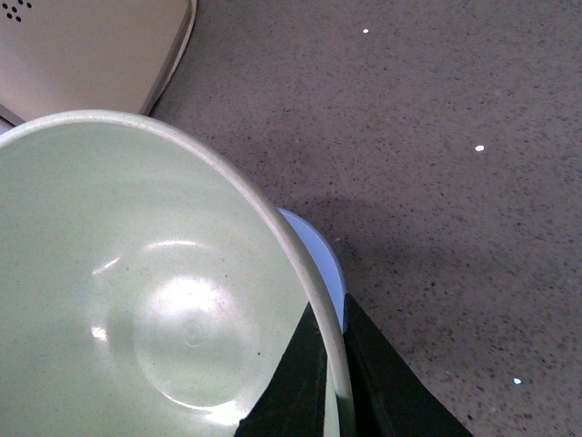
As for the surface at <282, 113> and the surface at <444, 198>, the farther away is the surface at <282, 113>.
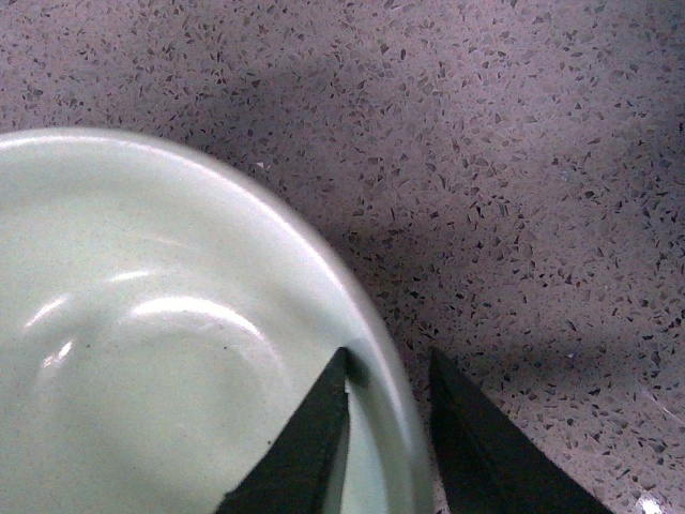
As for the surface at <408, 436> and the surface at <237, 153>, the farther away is the surface at <237, 153>.
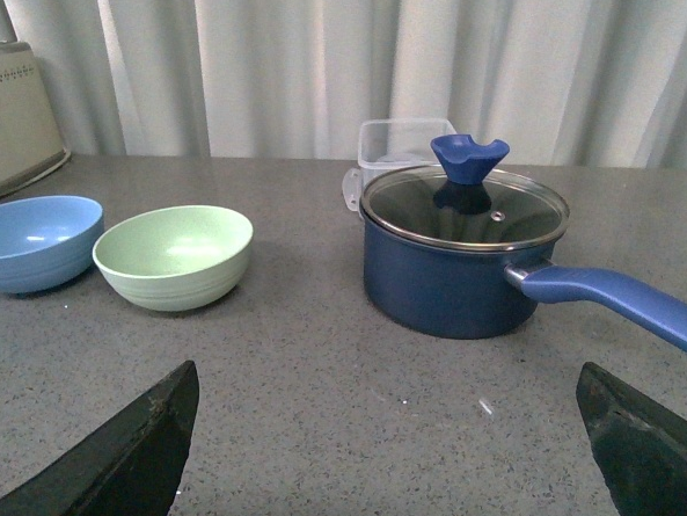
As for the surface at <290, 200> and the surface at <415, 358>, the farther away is the surface at <290, 200>.
